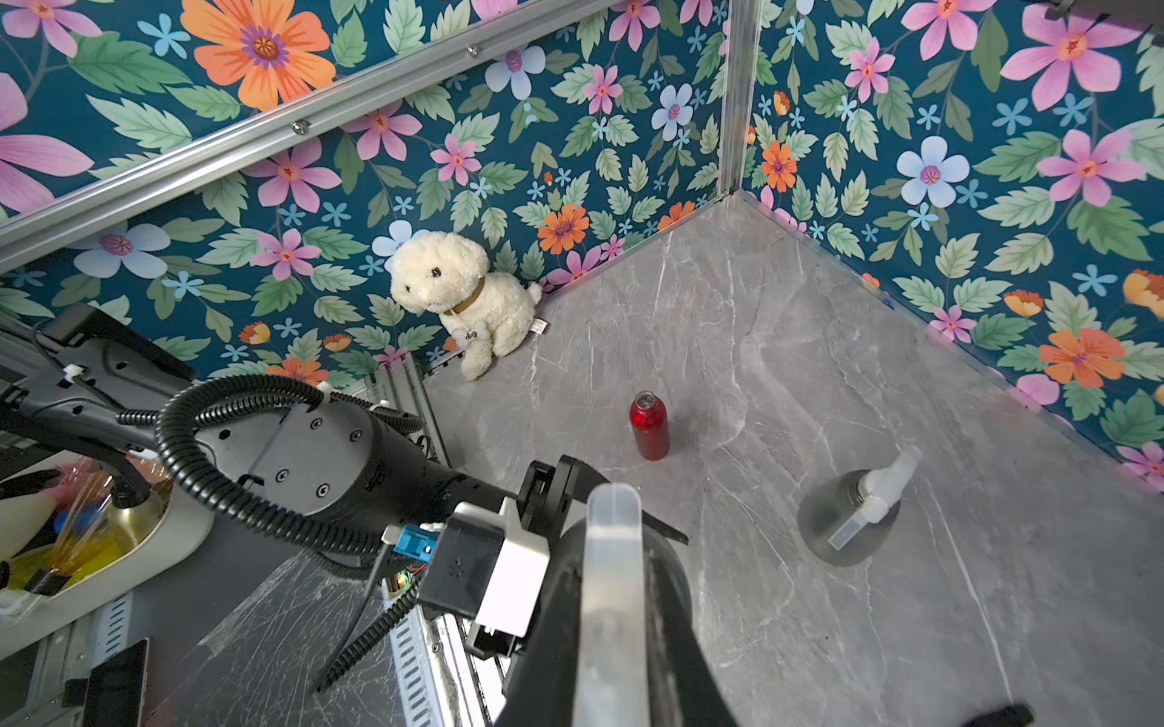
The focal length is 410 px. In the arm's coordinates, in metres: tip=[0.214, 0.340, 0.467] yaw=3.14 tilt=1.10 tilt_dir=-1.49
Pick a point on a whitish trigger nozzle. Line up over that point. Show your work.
Whitish trigger nozzle: pixel (883, 483)
Spot straight below the gripper: (603, 587)
Error right in the image ≈ 0.194 m
Error up in the image ≈ 0.107 m
Image right, in the arm's axes = (cos(yaw), sin(yaw)) = (cos(3.14), sin(3.14)) = (-1.000, 0.002)
Image up, in the arm's axes = (-sin(yaw), cos(yaw)) = (-0.002, -1.000)
Move = error right * image right + error up * image up = 0.194 * (-1.000, 0.002) + 0.107 * (-0.002, -1.000) = (-0.194, -0.107) m
Target = tip + move = (0.214, 0.340) + (-0.194, -0.107) = (0.020, 0.233) m
Distance to move = sqrt((-0.194)^2 + (-0.107)^2) = 0.222 m
Lined up already (within 0.02 m)? 0.222 >= 0.02, so no
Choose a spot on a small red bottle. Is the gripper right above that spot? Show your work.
Small red bottle: pixel (648, 412)
Spot straight below the gripper: (603, 587)
Error right in the image ≈ 0.002 m
Error up in the image ≈ 0.223 m
Image right, in the arm's axes = (cos(yaw), sin(yaw)) = (cos(3.14), sin(3.14)) = (-1.000, 0.002)
Image up, in the arm's axes = (-sin(yaw), cos(yaw)) = (-0.002, -1.000)
Move = error right * image right + error up * image up = 0.002 * (-1.000, 0.002) + 0.223 * (-0.002, -1.000) = (-0.002, -0.223) m
Target = tip + move = (0.214, 0.340) + (-0.002, -0.223) = (0.212, 0.117) m
Distance to move = sqrt((-0.002)^2 + (-0.223)^2) = 0.223 m
Lined up (within 0.02 m)? 0.223 >= 0.02, so no
